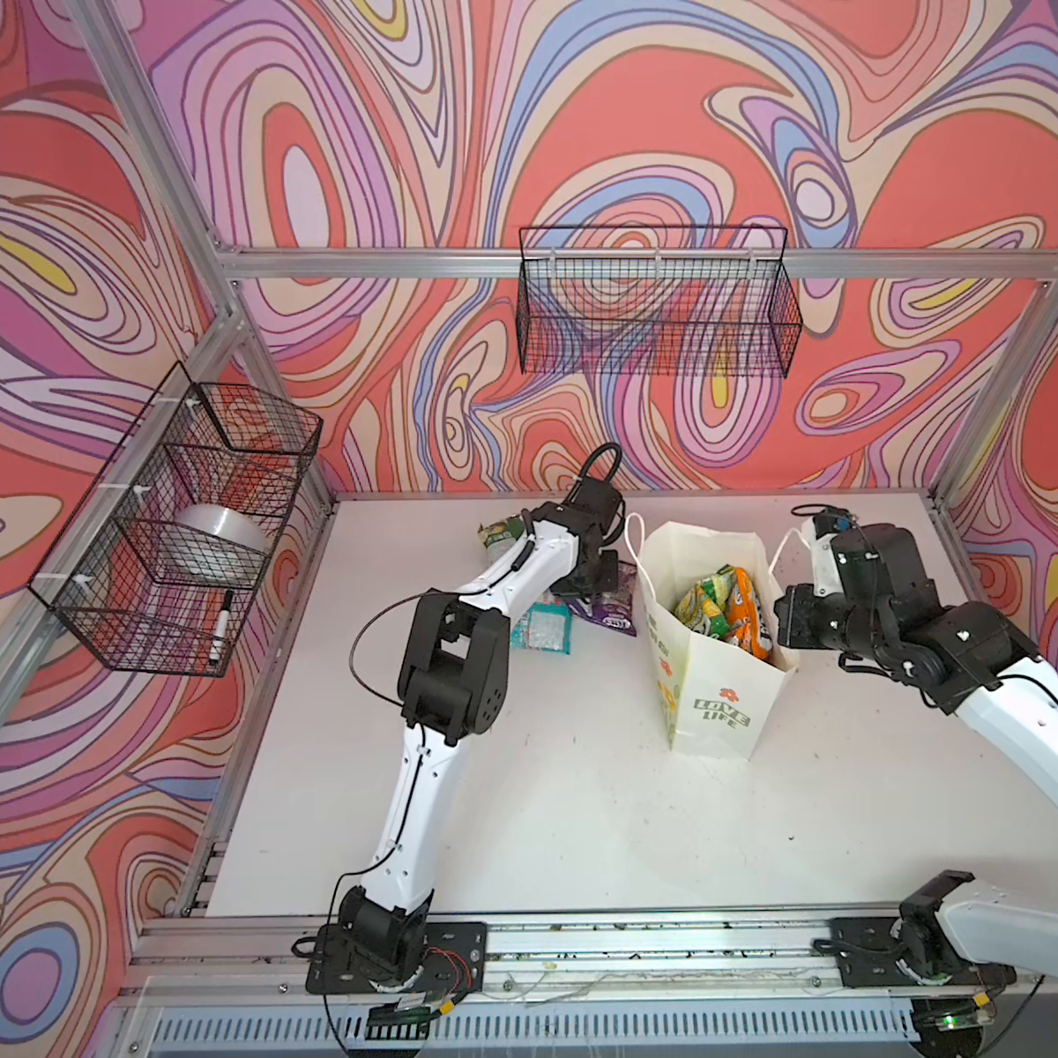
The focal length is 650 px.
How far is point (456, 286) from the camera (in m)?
0.97
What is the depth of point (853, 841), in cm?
83.5
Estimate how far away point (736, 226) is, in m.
0.92
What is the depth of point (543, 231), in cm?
91.7
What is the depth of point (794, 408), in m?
1.15
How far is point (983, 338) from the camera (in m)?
1.04
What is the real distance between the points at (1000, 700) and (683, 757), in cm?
50.1
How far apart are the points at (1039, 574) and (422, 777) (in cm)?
95.2
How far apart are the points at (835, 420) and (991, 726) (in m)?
0.78
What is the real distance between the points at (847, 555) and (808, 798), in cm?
47.4
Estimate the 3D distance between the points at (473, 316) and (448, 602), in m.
0.57
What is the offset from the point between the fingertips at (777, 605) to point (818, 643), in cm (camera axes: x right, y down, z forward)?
1.7, 3.2, -9.8
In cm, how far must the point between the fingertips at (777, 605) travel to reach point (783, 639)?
10.7
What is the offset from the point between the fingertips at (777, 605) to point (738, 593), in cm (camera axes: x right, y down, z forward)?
-2.4, -0.8, 10.7
